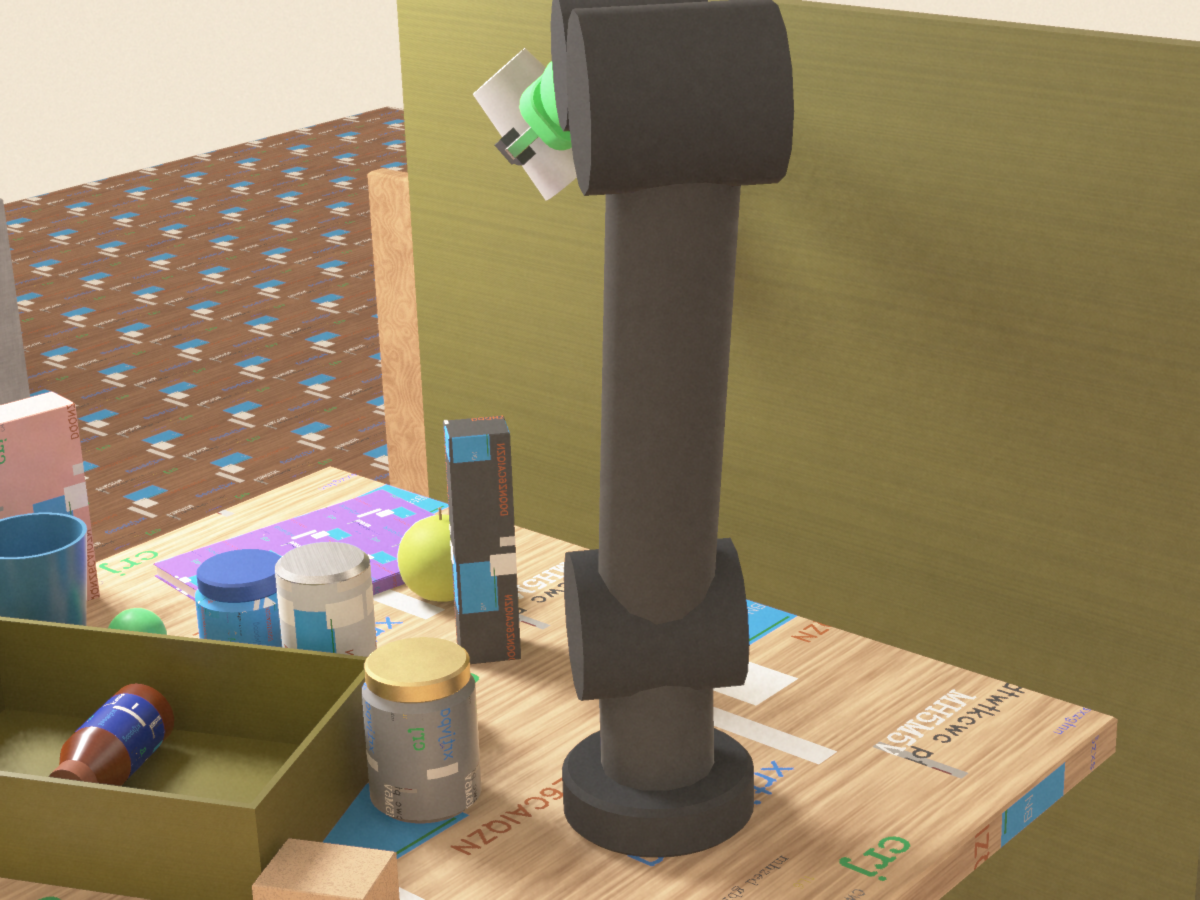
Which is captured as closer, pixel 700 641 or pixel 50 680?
pixel 700 641

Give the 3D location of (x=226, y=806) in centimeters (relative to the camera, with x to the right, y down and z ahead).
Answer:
(-22.2, 21.2, 125.7)

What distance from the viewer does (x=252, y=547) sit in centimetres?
176.6

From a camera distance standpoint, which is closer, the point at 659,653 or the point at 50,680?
the point at 659,653

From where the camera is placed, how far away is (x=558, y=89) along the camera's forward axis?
149.9cm

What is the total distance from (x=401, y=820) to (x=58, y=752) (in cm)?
26.7

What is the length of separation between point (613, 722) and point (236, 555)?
0.360 metres

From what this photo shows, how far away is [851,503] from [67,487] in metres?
0.633

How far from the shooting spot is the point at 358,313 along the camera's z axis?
17.836ft

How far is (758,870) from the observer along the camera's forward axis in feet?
4.296

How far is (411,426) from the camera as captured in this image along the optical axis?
3.223 meters

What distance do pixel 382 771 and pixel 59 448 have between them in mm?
454

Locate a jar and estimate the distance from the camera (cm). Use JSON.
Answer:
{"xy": [421, 730], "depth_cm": 134.1}

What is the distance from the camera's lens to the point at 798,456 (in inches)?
69.69

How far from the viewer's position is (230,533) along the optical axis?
5.986ft

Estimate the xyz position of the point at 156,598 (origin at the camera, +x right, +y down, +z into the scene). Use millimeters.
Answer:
(-358, 120, 1706)

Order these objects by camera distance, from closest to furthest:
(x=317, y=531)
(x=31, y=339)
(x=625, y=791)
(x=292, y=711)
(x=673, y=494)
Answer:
(x=673, y=494) < (x=625, y=791) < (x=292, y=711) < (x=317, y=531) < (x=31, y=339)

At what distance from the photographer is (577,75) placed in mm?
1082
